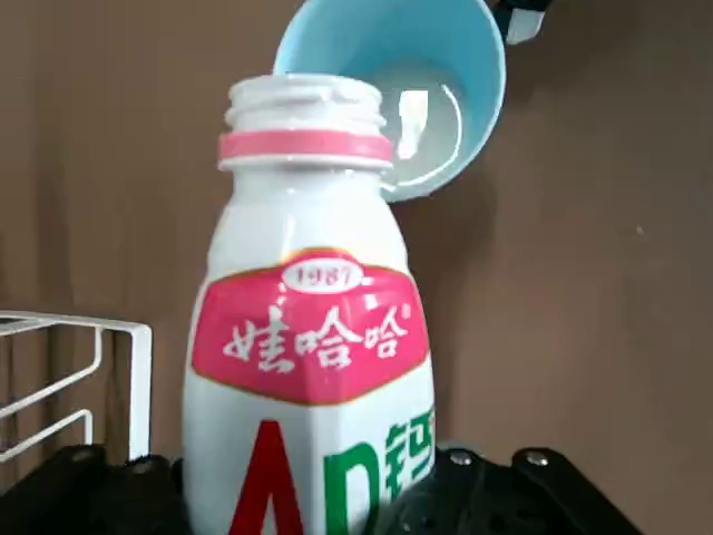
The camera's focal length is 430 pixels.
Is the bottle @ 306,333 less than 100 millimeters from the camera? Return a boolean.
true

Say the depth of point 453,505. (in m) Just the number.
0.087

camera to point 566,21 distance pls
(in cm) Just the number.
20.1

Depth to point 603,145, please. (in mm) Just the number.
201

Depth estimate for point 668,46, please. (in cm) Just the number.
19.3

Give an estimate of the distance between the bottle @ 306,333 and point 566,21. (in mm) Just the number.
206

